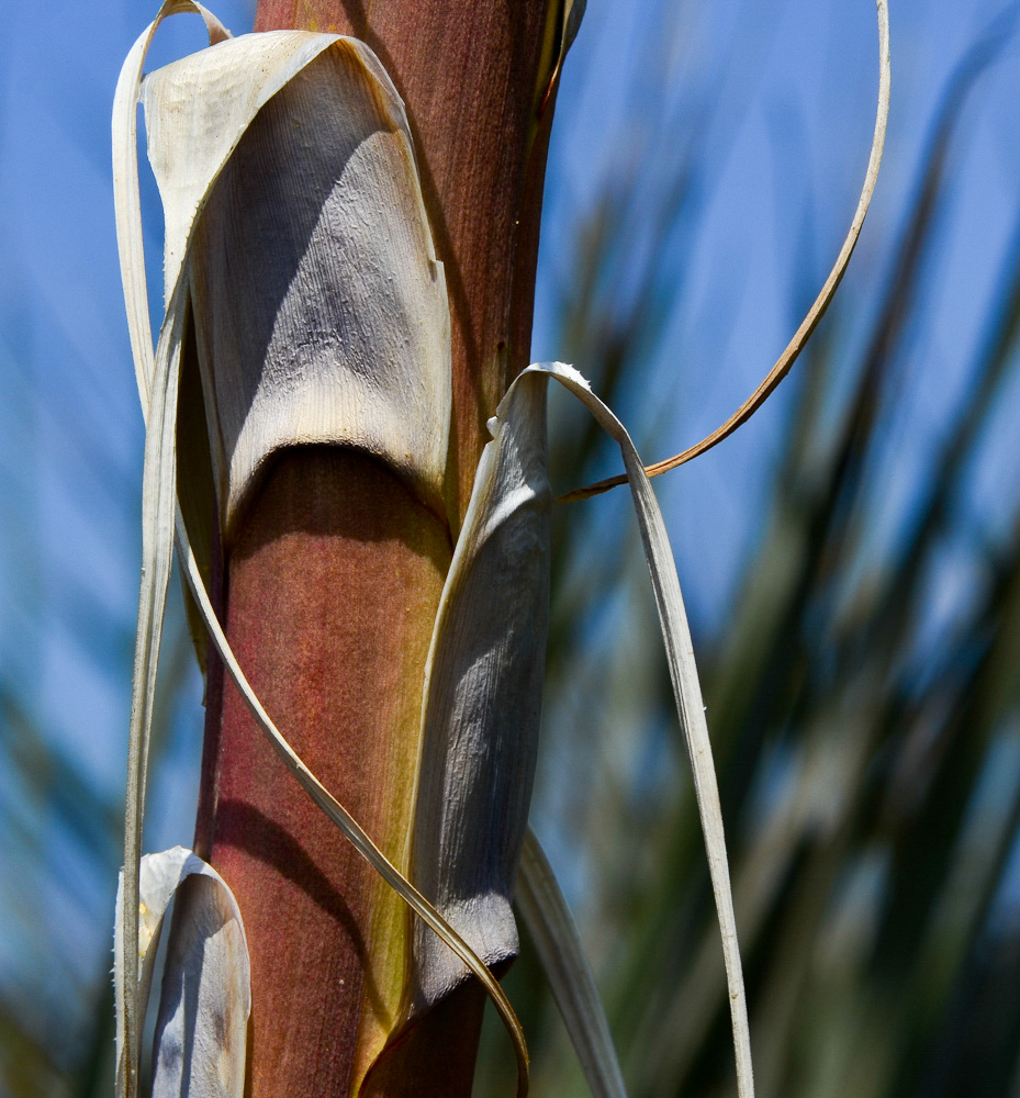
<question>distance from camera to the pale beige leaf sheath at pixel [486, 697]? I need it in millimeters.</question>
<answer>318</answer>
